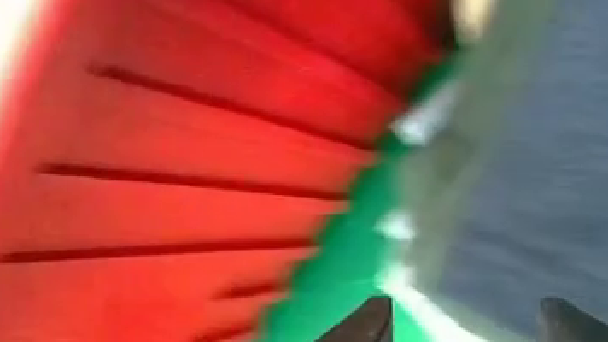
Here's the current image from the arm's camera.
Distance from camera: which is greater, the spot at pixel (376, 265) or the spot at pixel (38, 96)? The spot at pixel (376, 265)
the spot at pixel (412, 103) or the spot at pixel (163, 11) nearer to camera The spot at pixel (163, 11)
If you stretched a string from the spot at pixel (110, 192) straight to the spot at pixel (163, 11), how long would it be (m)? 0.057m
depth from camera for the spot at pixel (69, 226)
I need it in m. 0.171m
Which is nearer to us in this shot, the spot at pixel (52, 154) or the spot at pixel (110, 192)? The spot at pixel (52, 154)
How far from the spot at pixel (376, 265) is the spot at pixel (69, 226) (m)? 0.181m
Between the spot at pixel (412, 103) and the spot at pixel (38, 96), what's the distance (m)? 0.195m
